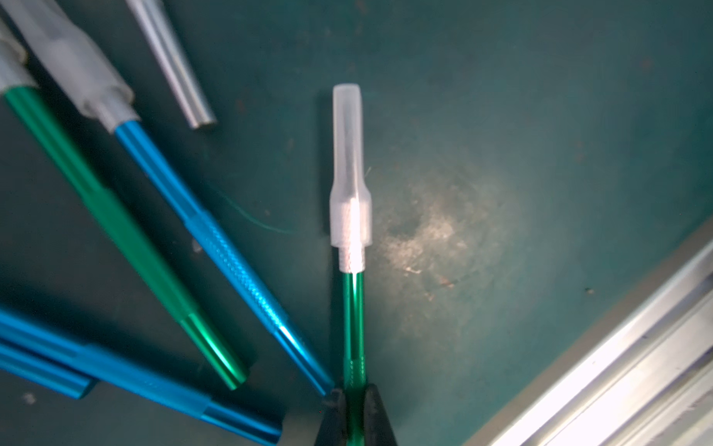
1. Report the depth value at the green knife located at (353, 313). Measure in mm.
84
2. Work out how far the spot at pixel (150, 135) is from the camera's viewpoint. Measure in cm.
7.6
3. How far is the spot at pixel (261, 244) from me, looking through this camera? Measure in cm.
8.3
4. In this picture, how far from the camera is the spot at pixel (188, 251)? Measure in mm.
81
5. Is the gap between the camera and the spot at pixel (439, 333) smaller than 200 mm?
Yes.
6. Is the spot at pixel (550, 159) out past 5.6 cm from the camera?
Yes.
